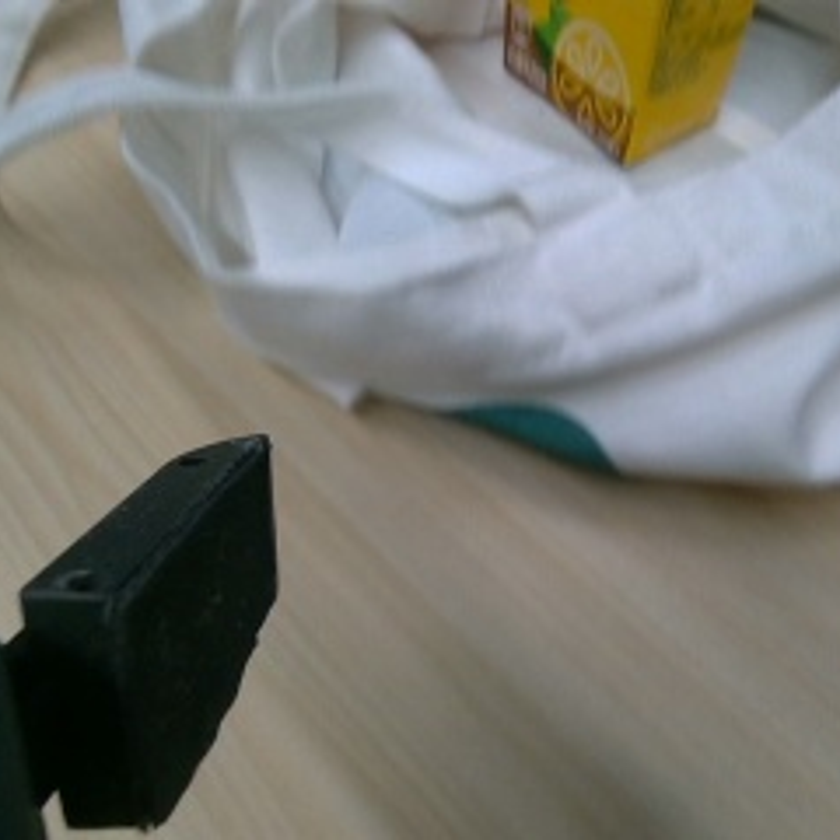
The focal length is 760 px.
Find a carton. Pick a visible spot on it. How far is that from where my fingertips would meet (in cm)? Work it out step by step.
Where the fingertips would meet: pixel (552, 478), depth ≈ 11.2 cm
Carton: pixel (628, 61), depth ≈ 20.7 cm
Ahead = object depth − fingertip depth = 20.7 − 11.2 = 9.5 cm
Right of the fingertips ≈ 2.9 cm
Down from the fingertips ≈ -10.7 cm
Distance = √(ahead² + right² + down²) = √(9.5² + 2.9² + (-10.7)²) = 14.6 cm
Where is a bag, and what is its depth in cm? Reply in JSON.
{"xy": [733, 299], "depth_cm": 15.4}
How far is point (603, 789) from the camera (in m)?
0.14
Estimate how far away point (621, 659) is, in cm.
15.8
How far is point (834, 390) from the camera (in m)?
0.16
